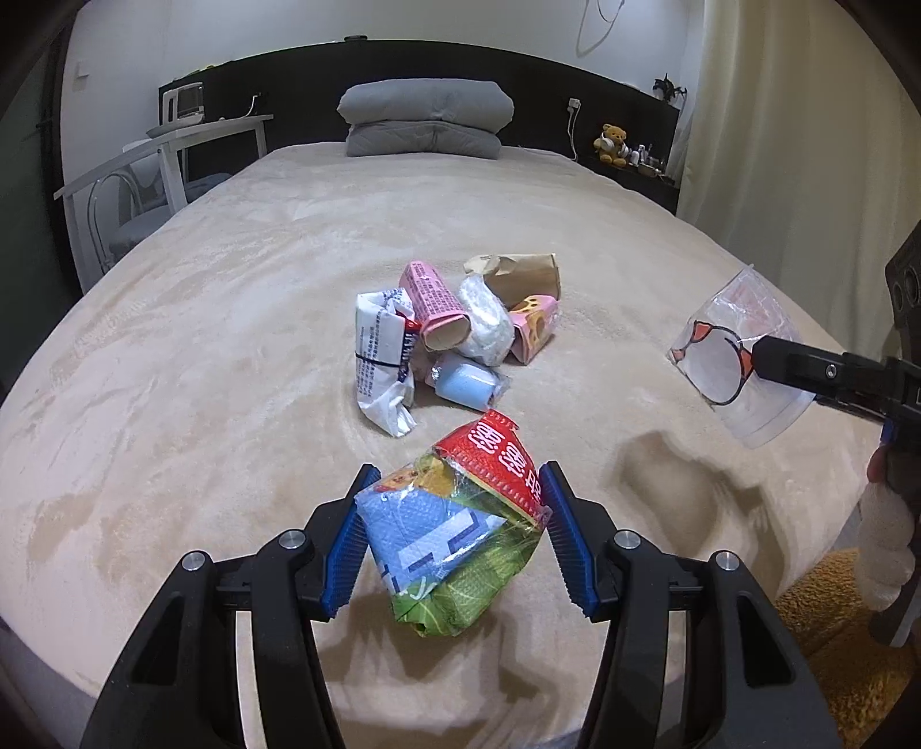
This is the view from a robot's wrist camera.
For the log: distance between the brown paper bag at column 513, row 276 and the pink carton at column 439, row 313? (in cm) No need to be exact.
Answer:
About 13 cm apart.
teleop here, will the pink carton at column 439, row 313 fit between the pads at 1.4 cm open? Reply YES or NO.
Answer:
NO
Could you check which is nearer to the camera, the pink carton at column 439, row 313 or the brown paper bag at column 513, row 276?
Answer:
That would be the pink carton.
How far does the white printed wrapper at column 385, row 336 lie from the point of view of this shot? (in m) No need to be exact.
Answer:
The camera is 0.20 m from the white printed wrapper at column 385, row 336.
